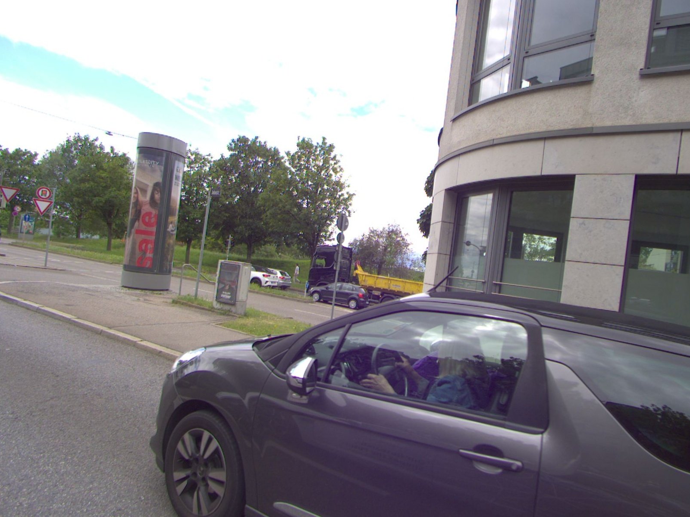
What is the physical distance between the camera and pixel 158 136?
13909 millimetres

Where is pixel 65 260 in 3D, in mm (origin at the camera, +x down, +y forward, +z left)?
(162, 27457, 17150)

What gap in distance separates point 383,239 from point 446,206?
3476cm

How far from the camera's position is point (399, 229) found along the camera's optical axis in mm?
40847

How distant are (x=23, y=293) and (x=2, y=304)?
111 cm

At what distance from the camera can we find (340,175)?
3521cm

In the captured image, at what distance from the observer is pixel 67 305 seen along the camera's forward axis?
28.9 ft

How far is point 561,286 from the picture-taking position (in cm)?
512

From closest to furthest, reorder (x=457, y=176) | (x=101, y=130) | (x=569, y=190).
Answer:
(x=569, y=190), (x=457, y=176), (x=101, y=130)

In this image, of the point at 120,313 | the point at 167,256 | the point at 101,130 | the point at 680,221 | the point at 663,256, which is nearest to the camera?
the point at 663,256

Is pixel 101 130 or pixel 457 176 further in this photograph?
pixel 101 130

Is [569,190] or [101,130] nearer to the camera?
[569,190]

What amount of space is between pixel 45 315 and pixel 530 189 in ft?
27.3

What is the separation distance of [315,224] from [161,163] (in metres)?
19.7

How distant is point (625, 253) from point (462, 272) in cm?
247

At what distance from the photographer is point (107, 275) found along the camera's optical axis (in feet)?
76.4

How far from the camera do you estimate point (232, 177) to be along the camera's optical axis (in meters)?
45.1

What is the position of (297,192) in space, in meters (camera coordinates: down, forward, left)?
(-4.91, 33.27, 3.60)

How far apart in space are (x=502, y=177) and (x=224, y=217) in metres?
36.6

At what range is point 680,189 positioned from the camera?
4.48 m

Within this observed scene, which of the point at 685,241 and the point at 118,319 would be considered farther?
the point at 685,241

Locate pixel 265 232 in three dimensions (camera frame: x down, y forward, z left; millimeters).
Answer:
(-2383, 41770, 7571)

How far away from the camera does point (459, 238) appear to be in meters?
6.83
